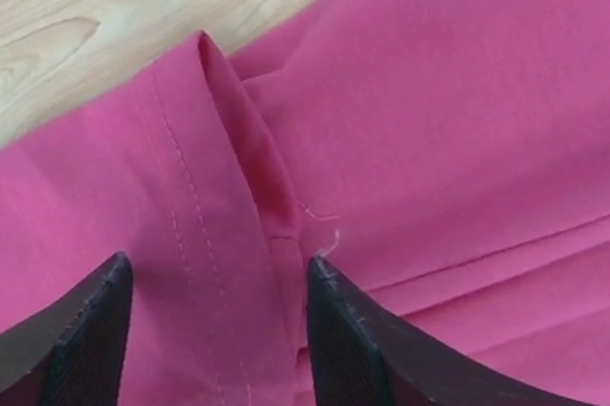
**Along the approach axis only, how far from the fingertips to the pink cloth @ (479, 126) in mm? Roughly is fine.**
35 millimetres more.

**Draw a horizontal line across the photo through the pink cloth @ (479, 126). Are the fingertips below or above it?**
In the photo, the fingertips are below the pink cloth @ (479, 126).

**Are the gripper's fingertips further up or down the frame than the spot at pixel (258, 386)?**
In the frame, the gripper's fingertips appear further up.

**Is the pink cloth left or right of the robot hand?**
Hmm, right.

